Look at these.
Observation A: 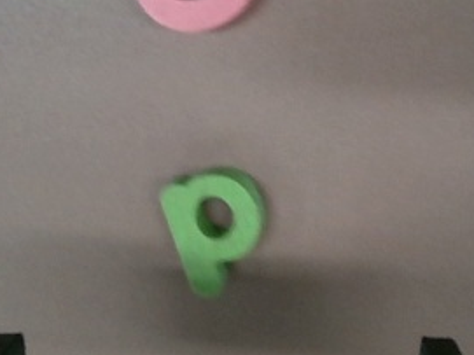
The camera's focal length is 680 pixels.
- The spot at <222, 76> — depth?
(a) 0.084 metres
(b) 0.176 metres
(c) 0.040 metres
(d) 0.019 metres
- (b)
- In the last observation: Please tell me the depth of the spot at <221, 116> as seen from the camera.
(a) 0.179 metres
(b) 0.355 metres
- (a)
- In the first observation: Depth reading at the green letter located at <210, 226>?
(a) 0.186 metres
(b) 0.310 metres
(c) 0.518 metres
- (a)
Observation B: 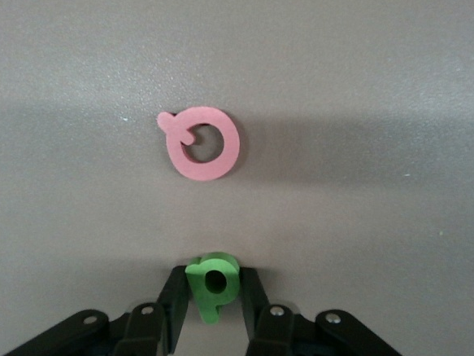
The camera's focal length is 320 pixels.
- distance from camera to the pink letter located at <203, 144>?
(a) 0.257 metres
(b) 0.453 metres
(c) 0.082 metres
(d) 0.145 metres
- (d)
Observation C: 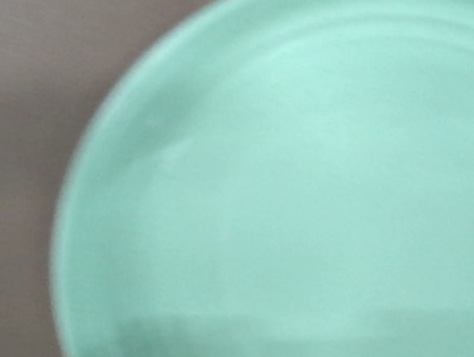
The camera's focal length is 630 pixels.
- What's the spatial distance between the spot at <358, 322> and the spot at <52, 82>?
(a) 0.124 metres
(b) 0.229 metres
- (a)
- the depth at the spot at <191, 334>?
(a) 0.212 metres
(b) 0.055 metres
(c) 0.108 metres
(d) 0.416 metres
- (a)
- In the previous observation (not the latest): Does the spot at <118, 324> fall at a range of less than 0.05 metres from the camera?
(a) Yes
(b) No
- (b)
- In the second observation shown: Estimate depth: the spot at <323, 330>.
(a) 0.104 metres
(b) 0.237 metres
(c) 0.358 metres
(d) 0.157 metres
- (a)
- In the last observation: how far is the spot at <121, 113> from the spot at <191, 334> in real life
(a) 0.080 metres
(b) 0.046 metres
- (a)
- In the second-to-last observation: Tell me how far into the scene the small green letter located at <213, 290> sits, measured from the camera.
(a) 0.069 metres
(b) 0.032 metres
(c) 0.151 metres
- (c)
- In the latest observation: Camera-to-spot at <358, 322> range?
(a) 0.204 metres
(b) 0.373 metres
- (a)
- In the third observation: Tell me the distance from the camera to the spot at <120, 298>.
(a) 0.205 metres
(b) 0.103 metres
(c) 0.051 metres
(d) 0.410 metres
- (a)
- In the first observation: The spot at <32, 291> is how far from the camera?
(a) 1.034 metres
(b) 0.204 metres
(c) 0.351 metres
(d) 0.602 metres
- (b)
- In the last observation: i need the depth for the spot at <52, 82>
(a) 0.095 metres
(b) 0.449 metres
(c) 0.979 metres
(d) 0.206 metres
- (d)
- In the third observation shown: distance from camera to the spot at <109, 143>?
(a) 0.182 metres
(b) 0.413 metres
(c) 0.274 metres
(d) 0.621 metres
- (a)
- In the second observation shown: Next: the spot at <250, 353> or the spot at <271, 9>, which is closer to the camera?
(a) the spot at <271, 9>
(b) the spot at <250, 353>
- (b)
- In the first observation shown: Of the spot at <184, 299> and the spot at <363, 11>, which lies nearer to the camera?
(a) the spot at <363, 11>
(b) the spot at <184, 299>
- (a)
